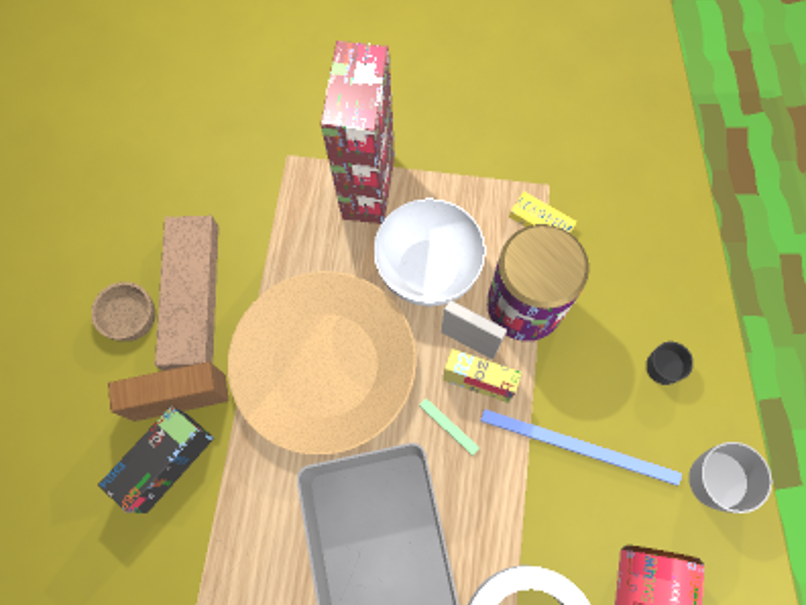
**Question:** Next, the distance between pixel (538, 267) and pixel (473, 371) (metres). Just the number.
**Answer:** 0.11

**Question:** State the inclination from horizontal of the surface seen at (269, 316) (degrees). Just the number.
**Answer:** 31

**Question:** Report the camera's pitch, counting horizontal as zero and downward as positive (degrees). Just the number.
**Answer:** 72

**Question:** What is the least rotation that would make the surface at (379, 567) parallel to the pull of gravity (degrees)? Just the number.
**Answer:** 90

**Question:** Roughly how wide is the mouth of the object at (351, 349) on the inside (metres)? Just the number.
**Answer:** 0.17

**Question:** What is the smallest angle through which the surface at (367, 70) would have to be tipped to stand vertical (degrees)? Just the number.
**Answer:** 90

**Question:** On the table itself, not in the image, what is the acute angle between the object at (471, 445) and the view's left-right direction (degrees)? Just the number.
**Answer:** 43

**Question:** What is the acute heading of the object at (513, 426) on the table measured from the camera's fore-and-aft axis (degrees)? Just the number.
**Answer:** 69

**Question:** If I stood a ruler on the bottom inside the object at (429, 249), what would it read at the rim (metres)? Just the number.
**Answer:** 0.04

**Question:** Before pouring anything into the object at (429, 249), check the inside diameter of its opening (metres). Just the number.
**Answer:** 0.10

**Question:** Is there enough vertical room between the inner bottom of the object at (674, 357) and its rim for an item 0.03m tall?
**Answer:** No.

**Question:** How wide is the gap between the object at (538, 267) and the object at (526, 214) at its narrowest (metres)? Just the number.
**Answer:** 0.03

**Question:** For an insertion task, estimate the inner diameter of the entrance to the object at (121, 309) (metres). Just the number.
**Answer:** 0.05

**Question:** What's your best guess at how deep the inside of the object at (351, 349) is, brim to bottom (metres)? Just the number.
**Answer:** 0.02

